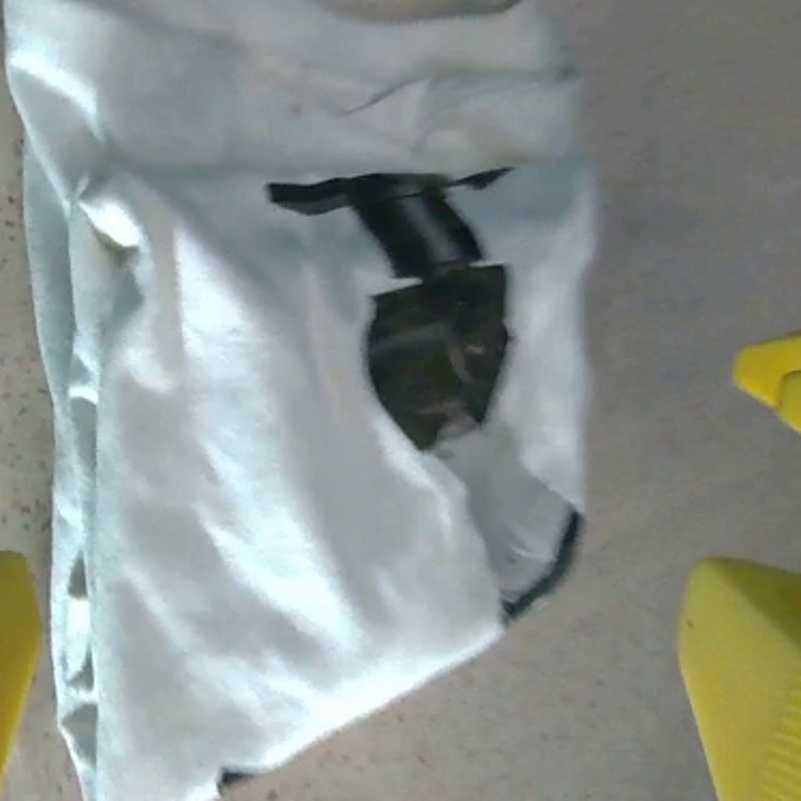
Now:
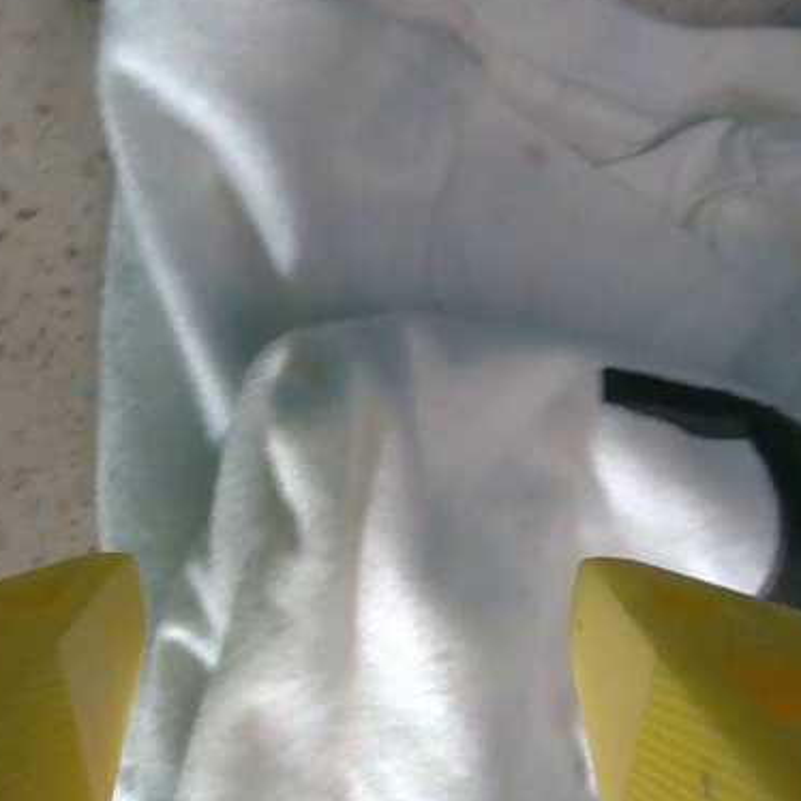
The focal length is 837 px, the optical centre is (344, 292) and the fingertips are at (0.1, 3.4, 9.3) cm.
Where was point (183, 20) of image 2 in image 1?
[47, 36]
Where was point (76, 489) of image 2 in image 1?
[26, 349]
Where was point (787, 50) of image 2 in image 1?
[457, 30]
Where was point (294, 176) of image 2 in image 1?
[125, 117]
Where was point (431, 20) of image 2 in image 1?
[205, 31]
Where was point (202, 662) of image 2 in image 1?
[93, 402]
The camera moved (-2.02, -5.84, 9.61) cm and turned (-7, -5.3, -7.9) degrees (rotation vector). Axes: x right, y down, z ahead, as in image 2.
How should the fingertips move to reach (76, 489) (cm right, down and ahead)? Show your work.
Same point in image 1: (26, 349)
Lens distortion: small
Corrected for the turn = (26, 349) rotated by (7, 5.3, 7.9) degrees = (113, 209)
Disparity in y = 209 - 489 = -280 px
Pixels from centre = 209 - 292 = -83 px
Depth = (focal length * move down - pixels from centre * move ahead) / disparity = (837 * (-5.84) - (-83) * 9.61) / (-280) = (-4888.08 - (-797.63)) / (-280) = -4090.45 / (-280) = 14.6 cm
Right of the camera = (x - centre x) * depth / focal length = (76 - 344) * 14.6 / 837 = -4.7 cm
Down from the camera = (y - centre y) * depth / focal length = (489 - 292) * 14.6 / 837 = 3.4 cm
From the fingertips = (right, down, depth) - fingertips = (-4.7, 3.4, 14.6) - (0.1, 3.4, 9.3) = (-4.8, 0.0, 5.3) cm
Between the fingers? no
